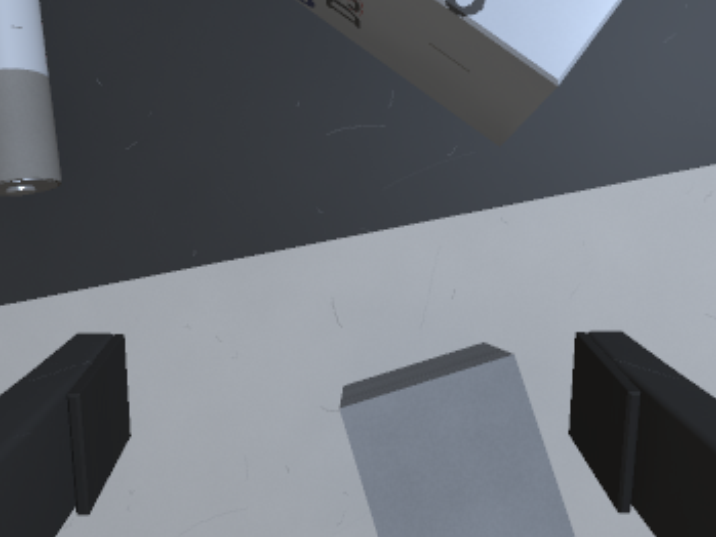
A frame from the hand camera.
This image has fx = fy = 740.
Which of the cube at pixel (x=452, y=466) and the spot at (x=263, y=333) is the camera farther from?
A. the cube at pixel (x=452, y=466) B. the spot at (x=263, y=333)
B
Checking: how far is the battery at pixel (x=5, y=60) from my camera right now?
A. 72.8 centimetres B. 29.1 centimetres C. 18.4 centimetres D. 46.1 centimetres
C
From the camera, how far is the spot at (x=612, y=322)?
A. 9.5 centimetres B. 20.2 centimetres C. 2.1 centimetres D. 4.5 centimetres
B
